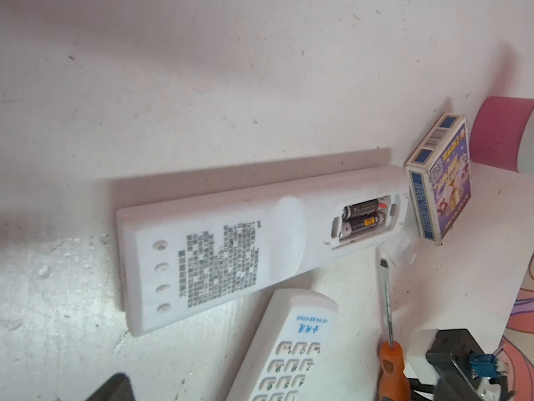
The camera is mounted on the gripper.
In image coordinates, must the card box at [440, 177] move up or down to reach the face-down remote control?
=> down
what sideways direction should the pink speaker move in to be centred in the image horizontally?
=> left
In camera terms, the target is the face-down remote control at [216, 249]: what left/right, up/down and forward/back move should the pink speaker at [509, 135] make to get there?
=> left by 226 millimeters / down by 75 millimeters / back by 144 millimeters
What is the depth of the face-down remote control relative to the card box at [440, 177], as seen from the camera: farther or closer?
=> closer
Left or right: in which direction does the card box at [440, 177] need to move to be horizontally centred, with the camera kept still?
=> left
